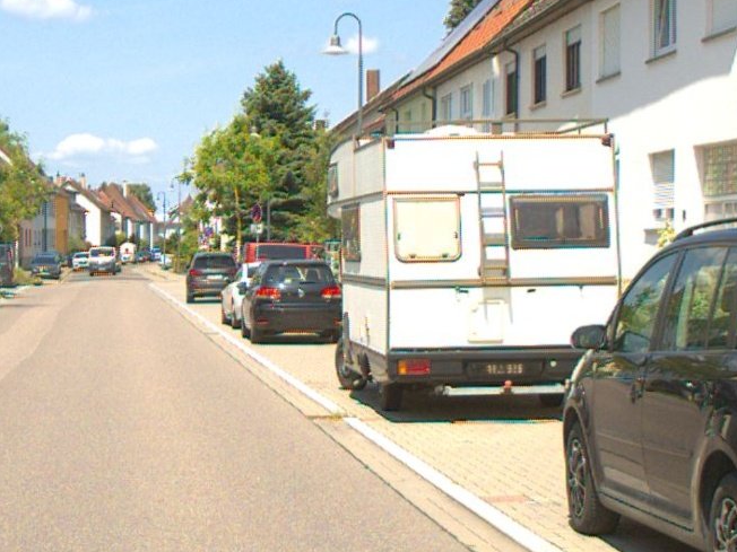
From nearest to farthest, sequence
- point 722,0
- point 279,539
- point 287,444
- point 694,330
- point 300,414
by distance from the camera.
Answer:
1. point 694,330
2. point 279,539
3. point 287,444
4. point 300,414
5. point 722,0

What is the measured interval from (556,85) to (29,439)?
91.5 feet

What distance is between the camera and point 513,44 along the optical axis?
4712cm

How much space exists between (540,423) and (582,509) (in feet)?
19.6

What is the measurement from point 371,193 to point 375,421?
90.6 inches

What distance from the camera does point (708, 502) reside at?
27.4 feet

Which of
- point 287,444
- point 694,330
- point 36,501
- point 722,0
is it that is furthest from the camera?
point 722,0

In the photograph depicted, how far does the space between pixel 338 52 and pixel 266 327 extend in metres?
13.2

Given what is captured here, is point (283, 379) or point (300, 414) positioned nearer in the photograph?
point (300, 414)

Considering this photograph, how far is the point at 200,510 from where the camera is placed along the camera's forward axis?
11222 mm

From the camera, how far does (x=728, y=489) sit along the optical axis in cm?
814

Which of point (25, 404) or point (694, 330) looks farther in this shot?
point (25, 404)

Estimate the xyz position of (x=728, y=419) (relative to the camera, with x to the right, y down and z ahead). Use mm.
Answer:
(1535, 589, 8118)

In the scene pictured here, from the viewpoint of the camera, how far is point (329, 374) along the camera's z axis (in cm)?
2418

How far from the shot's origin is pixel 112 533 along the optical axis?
33.0ft

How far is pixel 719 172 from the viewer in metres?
30.7

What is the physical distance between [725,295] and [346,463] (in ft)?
20.0

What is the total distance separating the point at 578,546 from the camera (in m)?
9.96

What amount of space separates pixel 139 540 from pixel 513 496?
9.85ft

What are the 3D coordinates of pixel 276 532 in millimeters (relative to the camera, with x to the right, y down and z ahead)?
(-525, 1396, 10419)

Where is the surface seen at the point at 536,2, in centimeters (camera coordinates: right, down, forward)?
(439, -691, 4915)

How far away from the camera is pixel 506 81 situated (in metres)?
48.3

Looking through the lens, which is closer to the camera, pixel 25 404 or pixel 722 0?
pixel 25 404
